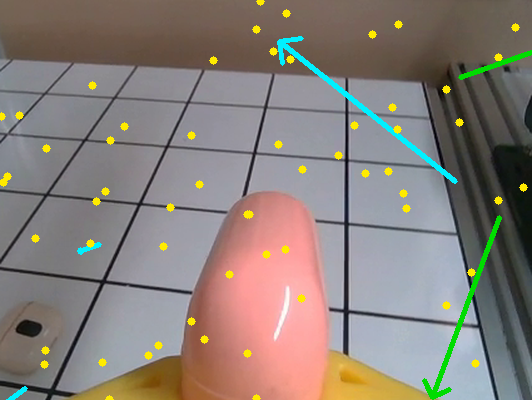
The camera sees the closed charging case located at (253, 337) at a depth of 2.5 inches.
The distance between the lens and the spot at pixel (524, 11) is 26.3 inches.
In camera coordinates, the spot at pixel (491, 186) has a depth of 20.3 inches.
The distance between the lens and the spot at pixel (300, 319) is 2.6 inches.
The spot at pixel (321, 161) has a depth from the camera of 21.3 inches.
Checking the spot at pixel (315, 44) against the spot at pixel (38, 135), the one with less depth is the spot at pixel (38, 135).
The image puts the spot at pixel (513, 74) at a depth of 27.4 inches.
